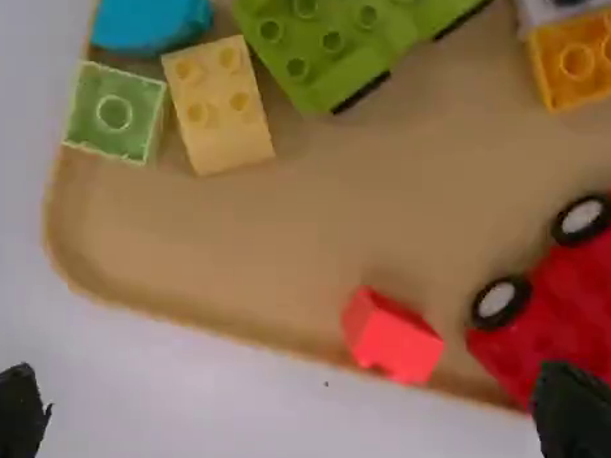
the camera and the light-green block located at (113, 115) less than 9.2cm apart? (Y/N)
N
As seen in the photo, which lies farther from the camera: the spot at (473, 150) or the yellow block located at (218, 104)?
That would be the spot at (473, 150).
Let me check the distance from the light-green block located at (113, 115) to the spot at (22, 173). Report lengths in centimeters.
My estimate is 5.5cm.
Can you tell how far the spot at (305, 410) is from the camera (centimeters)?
It's roughly 23.7cm from the lens.
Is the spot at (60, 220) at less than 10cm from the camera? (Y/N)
N
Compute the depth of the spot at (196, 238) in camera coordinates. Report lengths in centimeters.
Roughly 21.7cm.
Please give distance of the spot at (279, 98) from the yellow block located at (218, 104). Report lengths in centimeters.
I get 3.2cm.
